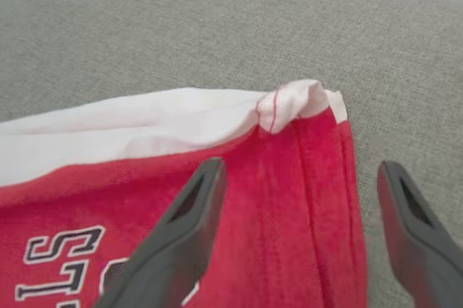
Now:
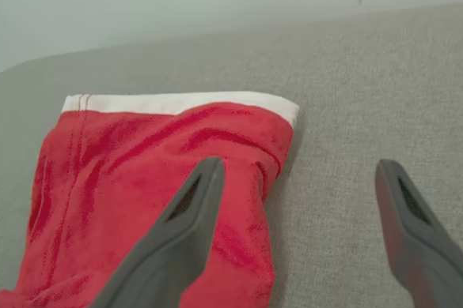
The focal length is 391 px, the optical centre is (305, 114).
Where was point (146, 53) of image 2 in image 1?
out of view
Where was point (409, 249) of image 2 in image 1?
on the gripper
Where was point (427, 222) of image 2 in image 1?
on the gripper
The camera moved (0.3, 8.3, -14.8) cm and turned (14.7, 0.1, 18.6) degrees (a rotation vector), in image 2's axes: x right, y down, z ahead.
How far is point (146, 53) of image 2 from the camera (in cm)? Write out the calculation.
Match in image 1: out of view, so can't triangulate
Depth ~ 44.0 cm
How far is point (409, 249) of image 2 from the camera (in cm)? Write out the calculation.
Match in image 1: it moves with the camera, so can't triangulate
Depth ~ 8.2 cm
